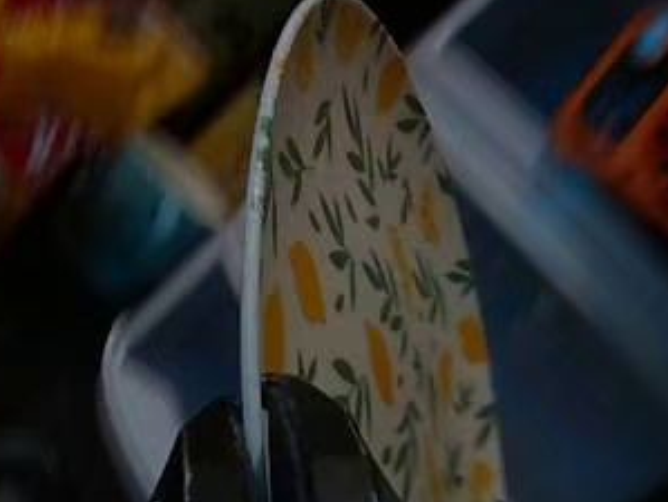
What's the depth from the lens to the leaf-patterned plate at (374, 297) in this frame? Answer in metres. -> 0.194 metres.
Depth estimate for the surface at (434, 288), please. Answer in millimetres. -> 231 millimetres.
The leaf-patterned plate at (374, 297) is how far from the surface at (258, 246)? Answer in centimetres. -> 8.2 centimetres.
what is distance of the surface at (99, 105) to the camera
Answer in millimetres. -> 375 millimetres.
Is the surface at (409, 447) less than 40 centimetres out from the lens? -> Yes.
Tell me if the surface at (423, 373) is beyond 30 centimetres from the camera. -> No.
